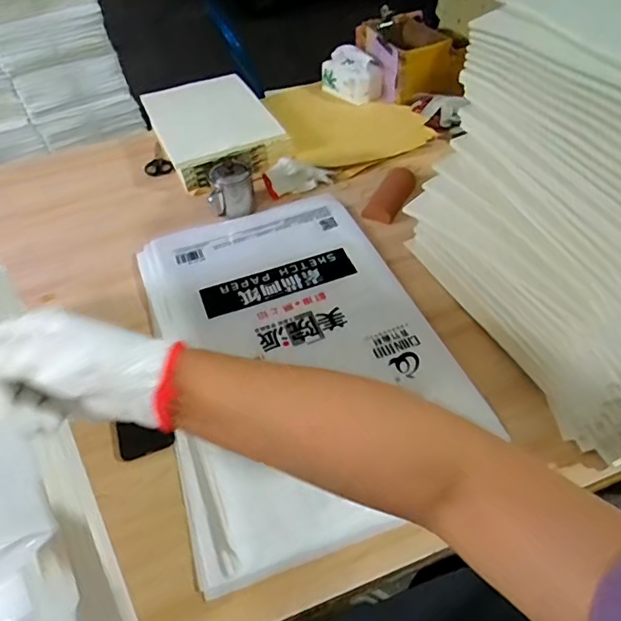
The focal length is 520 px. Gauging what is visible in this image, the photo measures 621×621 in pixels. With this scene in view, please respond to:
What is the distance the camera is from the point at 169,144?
1.208 m

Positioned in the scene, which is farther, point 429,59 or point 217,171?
point 429,59

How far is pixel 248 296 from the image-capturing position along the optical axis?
93.5cm

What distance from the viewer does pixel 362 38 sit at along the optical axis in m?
1.370

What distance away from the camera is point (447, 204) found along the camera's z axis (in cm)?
82.8

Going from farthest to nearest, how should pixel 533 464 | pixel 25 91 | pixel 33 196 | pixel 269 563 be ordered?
pixel 25 91 > pixel 33 196 > pixel 269 563 > pixel 533 464

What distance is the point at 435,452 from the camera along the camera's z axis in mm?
305

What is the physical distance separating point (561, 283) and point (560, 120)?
20.1 centimetres

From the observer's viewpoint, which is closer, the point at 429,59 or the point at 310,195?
the point at 310,195

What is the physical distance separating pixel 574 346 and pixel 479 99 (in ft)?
1.228

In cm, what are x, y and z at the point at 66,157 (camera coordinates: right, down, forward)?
(-56.9, -35.7, 121.4)

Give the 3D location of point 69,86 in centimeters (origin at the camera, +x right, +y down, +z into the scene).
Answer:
(-89.3, -83.0, 192.8)

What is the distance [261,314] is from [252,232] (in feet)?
0.724

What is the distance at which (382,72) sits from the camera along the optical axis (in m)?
1.335

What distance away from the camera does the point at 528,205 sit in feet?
2.400

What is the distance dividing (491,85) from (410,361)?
0.413m

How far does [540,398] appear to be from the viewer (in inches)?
31.97

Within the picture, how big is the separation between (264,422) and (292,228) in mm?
765

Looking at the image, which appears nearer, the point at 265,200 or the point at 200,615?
the point at 200,615

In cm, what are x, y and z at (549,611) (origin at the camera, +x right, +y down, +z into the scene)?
(12.6, 15.9, 27.5)

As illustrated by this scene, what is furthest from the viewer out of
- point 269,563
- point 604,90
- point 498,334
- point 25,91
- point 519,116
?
point 25,91

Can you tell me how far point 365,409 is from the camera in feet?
1.023

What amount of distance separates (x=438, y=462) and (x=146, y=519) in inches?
20.92
